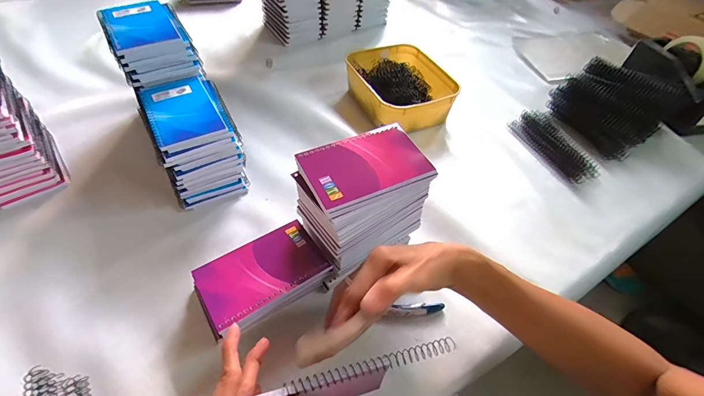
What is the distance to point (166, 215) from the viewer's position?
488mm

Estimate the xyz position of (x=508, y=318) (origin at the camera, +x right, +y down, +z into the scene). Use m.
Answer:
(0.157, 0.122, 0.354)

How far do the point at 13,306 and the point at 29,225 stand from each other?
121 millimetres

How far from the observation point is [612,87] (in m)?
0.635

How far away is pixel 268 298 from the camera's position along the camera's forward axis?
360 millimetres

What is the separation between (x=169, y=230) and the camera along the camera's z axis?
1.550 ft

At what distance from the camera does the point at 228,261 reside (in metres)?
0.388

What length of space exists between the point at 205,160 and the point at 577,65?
850 millimetres

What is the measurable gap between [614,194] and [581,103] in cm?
18.6

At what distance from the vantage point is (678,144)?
66.6 cm

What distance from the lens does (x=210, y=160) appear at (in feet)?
1.527

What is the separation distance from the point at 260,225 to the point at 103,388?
0.238 m

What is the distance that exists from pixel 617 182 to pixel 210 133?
2.073 ft

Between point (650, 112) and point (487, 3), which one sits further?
point (487, 3)

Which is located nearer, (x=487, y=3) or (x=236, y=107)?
(x=236, y=107)

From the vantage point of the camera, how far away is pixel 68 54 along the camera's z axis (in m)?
0.732

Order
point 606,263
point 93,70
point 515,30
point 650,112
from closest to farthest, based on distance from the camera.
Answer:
1. point 606,263
2. point 650,112
3. point 93,70
4. point 515,30

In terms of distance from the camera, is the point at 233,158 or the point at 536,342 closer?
the point at 536,342

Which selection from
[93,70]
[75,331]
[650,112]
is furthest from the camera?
[93,70]

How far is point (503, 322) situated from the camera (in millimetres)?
361

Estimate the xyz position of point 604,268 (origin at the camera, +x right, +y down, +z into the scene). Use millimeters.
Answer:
(341, 95, 474)

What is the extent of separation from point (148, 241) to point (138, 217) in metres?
0.049

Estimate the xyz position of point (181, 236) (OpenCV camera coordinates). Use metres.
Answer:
(-0.227, 0.051, 0.467)
